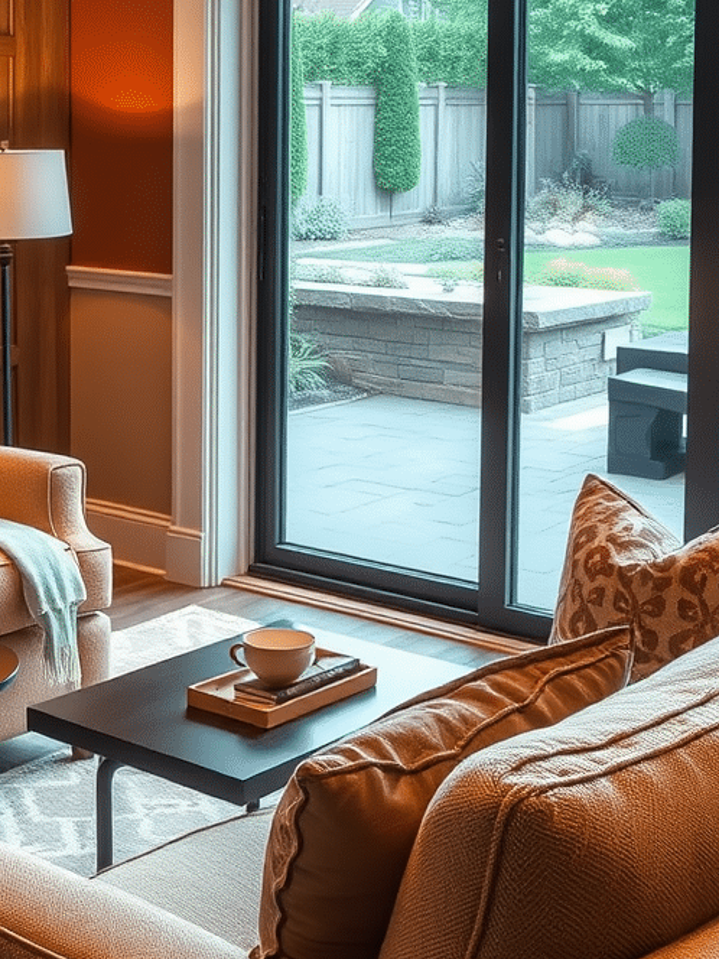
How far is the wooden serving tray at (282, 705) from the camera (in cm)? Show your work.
Edge pixels: (187, 703), (375, 683)
Real span ≈ 31.5 cm
Apparent span = √((375 − 187)² + (703 − 683)²) = 189 px
Focal length ≈ 1710 px
Distance = focal length × real span / apparent span = 1710 × 31.5 / 189 = 285.0 cm
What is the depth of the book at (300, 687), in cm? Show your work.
Edge pixels: (236, 697), (361, 662)
Real span ≈ 21.6 cm
Apparent span = √((361 − 236)² + (697 − 662)²) = 130 px
Distance = focal length × real span / apparent span = 1710 × 21.6 / 130 = 284.1 cm
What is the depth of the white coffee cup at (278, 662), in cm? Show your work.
Edge pixels: (230, 656), (315, 656)
Real span ≈ 14.0 cm
Apparent span = 315 − 230 = 85 px
Distance = focal length × real span / apparent span = 1710 × 14.0 / 85 = 281.6 cm
